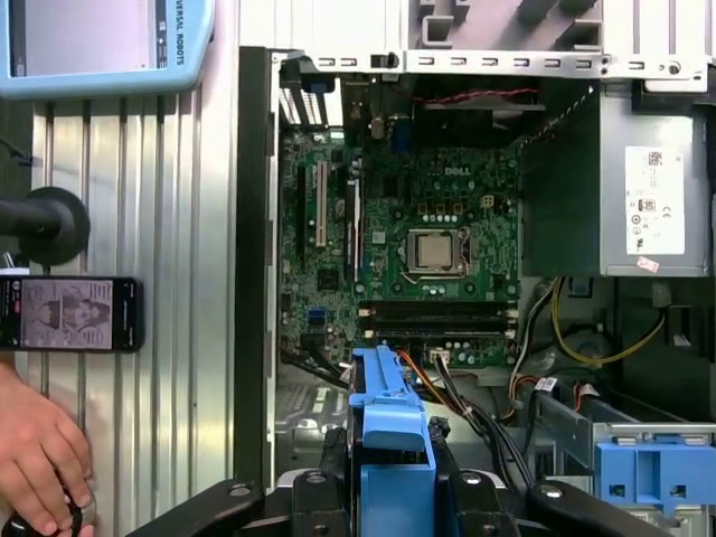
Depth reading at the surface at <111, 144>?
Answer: Depth: 470mm.
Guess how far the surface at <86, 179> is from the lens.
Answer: Close to 469mm.
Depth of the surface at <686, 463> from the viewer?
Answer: It's 301mm away.
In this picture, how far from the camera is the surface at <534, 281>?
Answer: 468mm, roughly.
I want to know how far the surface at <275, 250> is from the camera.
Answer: 305mm.
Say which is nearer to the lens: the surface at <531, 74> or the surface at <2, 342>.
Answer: The surface at <531, 74>, by the look of it.
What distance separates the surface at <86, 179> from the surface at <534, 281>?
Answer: 490mm
